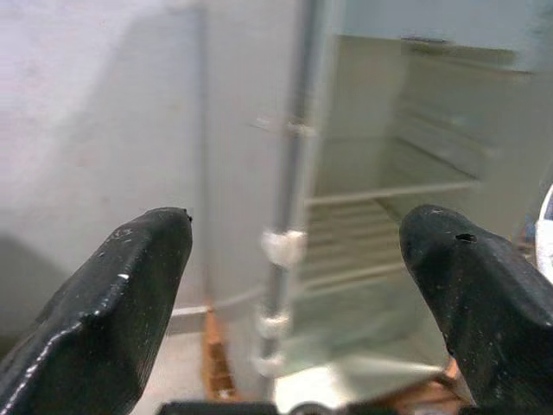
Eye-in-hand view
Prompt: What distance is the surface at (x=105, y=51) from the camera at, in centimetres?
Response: The depth is 62.9 centimetres.

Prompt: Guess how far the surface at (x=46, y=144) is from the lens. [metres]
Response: I'd estimate 0.684 metres.

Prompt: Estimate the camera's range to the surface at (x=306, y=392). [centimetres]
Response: The camera is 65.4 centimetres from the surface at (x=306, y=392).

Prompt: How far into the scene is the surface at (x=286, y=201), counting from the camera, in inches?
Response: Around 14.0 inches.

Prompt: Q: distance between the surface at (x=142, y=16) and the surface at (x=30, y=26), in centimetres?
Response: Approximately 17.9 centimetres.

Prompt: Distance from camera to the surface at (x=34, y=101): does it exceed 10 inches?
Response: yes

